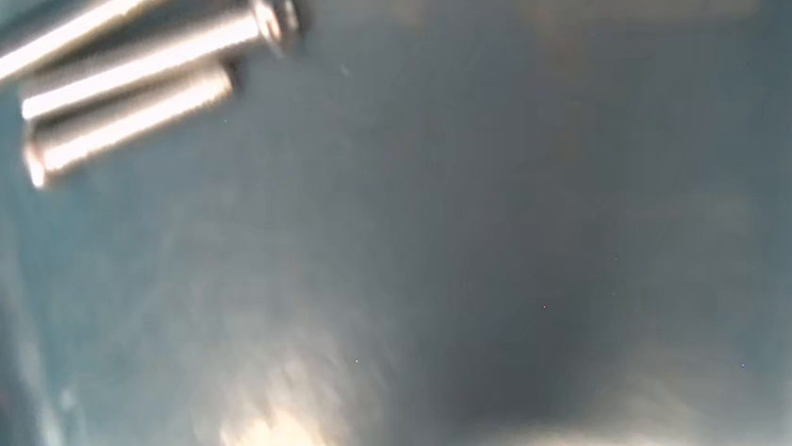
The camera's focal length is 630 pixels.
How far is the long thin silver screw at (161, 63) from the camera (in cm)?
10.0
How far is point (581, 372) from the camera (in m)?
0.106
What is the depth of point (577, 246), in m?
0.099
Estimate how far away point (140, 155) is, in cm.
10.0
